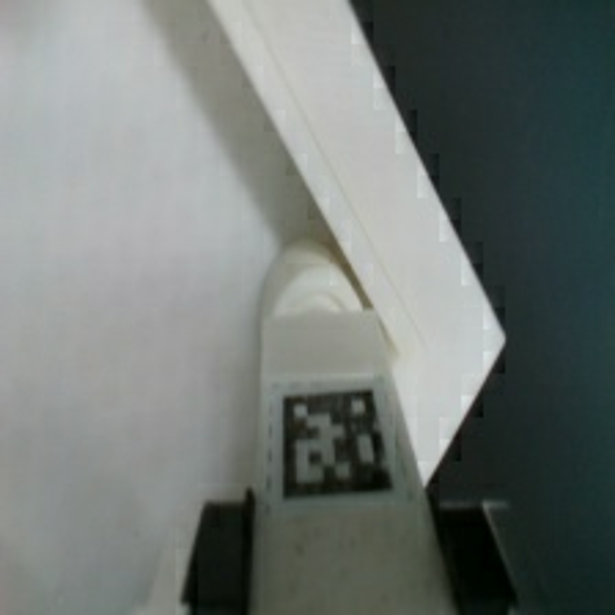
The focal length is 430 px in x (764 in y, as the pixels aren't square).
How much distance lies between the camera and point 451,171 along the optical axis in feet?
0.528

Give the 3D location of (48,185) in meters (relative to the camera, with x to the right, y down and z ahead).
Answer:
(-0.081, -0.020, 0.134)

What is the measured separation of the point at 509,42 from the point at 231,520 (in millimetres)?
139

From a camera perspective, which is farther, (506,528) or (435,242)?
(435,242)

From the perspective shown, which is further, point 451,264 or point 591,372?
point 591,372

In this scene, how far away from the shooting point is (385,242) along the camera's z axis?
5.09 inches

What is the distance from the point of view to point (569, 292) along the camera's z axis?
177mm

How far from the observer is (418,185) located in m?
0.129

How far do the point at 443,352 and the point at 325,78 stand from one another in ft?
0.200

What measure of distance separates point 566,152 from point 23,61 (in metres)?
0.188

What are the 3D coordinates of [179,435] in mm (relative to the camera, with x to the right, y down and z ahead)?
(-46, 26, 152)

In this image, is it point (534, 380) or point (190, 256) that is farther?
point (534, 380)

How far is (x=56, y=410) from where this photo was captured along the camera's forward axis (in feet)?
0.472

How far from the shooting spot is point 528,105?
0.534 ft

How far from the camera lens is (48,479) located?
14.6 cm

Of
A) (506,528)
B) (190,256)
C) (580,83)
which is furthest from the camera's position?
(580,83)

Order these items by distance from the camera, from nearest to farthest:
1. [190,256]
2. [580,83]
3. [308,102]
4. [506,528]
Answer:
[506,528], [308,102], [190,256], [580,83]

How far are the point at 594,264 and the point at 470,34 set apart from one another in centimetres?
7.7

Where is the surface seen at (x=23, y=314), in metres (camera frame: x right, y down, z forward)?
(-0.092, 0.002, 0.138)

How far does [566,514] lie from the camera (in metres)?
0.193

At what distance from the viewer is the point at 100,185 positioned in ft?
0.449

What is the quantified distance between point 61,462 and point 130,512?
24mm

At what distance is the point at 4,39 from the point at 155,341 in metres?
0.066
